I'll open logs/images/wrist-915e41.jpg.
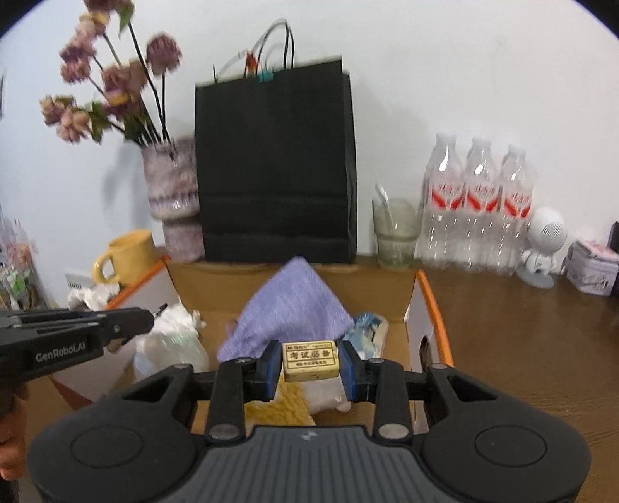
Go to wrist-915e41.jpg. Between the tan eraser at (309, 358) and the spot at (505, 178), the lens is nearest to the tan eraser at (309, 358).
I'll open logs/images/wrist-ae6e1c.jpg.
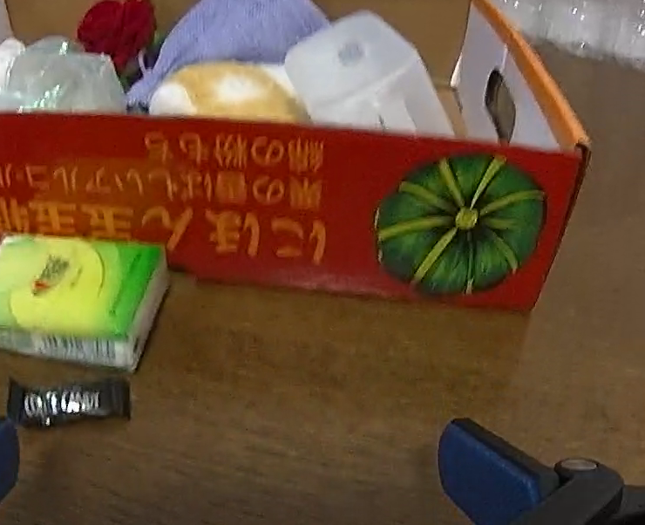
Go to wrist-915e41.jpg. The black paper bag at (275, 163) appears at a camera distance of 39.4 cm.
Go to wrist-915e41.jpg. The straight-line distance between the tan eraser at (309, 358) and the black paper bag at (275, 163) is 34.1 cm.
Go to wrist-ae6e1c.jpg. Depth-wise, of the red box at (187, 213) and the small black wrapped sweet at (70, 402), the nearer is the small black wrapped sweet.
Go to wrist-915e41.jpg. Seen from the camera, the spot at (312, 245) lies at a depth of 43.2 cm.
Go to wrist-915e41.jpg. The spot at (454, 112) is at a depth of 37.3 cm.
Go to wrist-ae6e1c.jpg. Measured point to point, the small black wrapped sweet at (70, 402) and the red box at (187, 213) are 7.7 cm apart.
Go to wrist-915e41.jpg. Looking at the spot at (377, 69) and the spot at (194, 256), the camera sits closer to the spot at (377, 69).
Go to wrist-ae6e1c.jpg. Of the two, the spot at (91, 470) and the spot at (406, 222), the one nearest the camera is the spot at (91, 470).
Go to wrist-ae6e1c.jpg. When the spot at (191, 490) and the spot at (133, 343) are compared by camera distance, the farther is the spot at (133, 343).
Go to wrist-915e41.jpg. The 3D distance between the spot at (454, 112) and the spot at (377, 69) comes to 14.6 cm.
